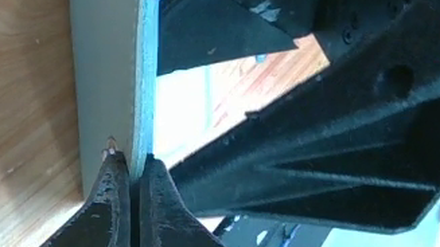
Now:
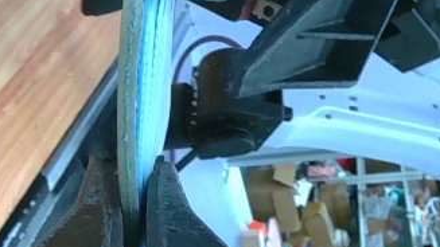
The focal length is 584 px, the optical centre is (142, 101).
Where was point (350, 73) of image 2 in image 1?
moved
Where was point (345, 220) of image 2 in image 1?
out of view
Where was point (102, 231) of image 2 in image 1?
on the gripper
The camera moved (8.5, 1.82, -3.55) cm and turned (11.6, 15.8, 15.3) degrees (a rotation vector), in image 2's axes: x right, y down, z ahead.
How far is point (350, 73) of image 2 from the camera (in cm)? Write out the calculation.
Match in image 1: it moved, so can't triangulate
Depth by eye ≈ 26.0 cm
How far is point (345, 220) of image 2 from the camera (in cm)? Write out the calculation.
Match in image 1: out of view, so can't triangulate
Depth by eye ≈ 492.4 cm
